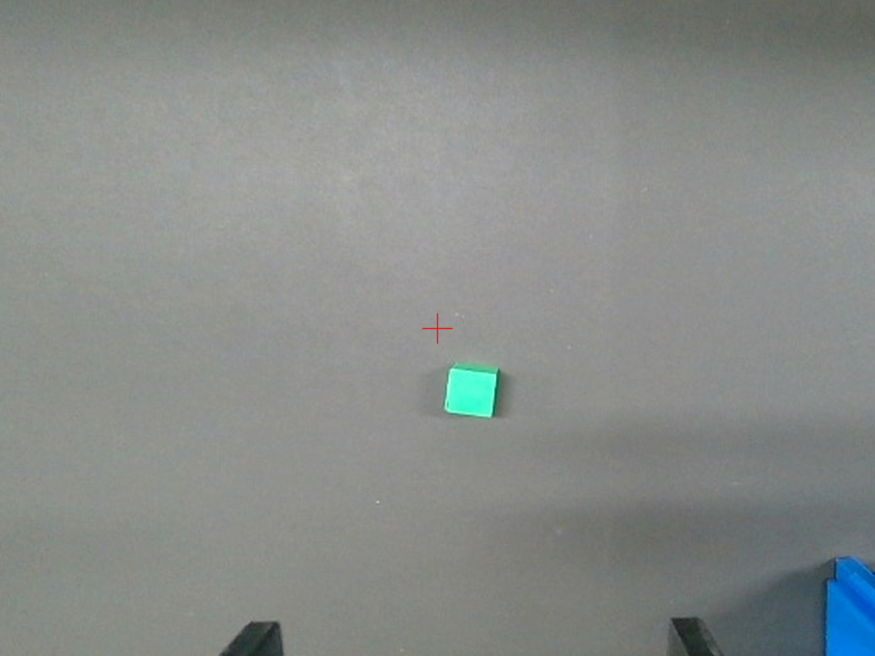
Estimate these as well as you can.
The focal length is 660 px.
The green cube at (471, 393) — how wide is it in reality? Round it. 4 cm
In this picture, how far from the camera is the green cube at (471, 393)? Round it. 52 cm
